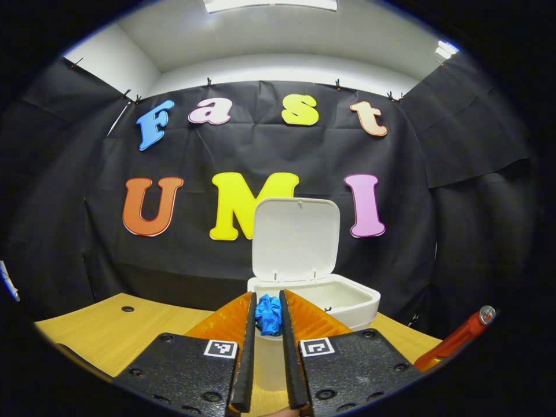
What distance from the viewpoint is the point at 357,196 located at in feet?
2.260

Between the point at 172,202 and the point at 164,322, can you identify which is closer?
the point at 164,322

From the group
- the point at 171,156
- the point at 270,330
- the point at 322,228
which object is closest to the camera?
the point at 270,330

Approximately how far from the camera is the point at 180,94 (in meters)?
0.741

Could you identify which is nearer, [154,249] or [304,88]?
[154,249]

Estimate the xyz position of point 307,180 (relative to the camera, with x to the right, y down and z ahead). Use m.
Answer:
(0.116, -0.121, 0.703)

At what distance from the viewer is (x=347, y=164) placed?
2.387 ft

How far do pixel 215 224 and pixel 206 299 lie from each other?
1.059 feet

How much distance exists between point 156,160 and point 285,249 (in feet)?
2.349

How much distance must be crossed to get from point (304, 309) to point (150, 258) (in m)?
0.697

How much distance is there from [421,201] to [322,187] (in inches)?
18.57

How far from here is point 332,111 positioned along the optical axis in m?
0.780

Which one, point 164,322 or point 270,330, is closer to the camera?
point 270,330

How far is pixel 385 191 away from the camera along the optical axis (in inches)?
26.53

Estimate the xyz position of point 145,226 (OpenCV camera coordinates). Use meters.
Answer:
(-0.522, 0.075, 0.595)

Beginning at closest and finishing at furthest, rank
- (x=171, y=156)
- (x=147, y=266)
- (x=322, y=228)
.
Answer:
(x=322, y=228), (x=147, y=266), (x=171, y=156)

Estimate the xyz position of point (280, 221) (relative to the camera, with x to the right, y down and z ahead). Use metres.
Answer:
(0.004, 0.027, 0.335)

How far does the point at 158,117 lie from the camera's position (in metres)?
0.703

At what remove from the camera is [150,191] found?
2.077ft

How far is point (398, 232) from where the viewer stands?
0.645 meters

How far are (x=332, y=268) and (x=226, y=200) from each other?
45.2 cm

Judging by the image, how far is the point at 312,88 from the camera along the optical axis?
79.9 centimetres

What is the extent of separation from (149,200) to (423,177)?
120.0cm
